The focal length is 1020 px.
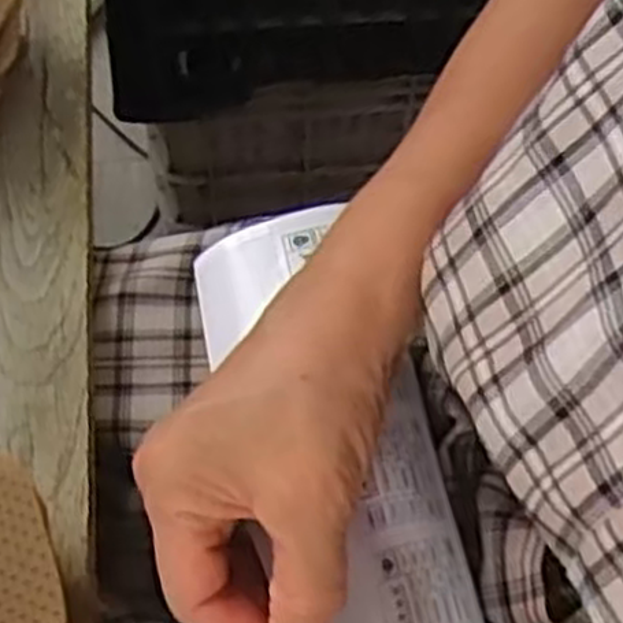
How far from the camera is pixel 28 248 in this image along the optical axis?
0.434 m

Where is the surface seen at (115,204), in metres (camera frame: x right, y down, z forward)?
(-0.221, -0.120, 1.135)

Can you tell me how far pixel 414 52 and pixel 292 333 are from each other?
1.697 ft

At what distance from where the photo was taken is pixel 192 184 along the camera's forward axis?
2.967 feet

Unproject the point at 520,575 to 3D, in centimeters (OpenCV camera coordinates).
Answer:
(6.4, 8.2, 32.0)

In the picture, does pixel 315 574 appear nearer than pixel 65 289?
Yes

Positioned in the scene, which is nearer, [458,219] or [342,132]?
[458,219]

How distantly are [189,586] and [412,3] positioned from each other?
0.532 meters

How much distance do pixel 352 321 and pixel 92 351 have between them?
0.163 meters

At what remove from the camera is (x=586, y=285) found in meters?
0.249

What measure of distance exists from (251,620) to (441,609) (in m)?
0.062

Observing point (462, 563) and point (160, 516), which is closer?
point (160, 516)

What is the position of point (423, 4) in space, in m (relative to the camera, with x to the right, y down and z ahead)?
(0.077, -0.214, 0.730)

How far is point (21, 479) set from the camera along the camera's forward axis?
0.334m

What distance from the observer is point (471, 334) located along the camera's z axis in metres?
0.275

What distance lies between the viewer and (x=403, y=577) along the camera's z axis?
33.2 cm

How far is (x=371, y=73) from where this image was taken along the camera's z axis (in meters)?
0.788

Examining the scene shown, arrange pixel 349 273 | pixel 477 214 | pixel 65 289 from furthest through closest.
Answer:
1. pixel 65 289
2. pixel 349 273
3. pixel 477 214

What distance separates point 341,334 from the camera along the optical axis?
11.88 inches

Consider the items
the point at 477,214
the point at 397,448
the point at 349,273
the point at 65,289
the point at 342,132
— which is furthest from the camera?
the point at 342,132

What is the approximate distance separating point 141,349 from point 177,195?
508 mm

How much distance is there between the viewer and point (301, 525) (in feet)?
0.940

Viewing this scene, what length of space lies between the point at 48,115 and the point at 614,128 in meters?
0.297
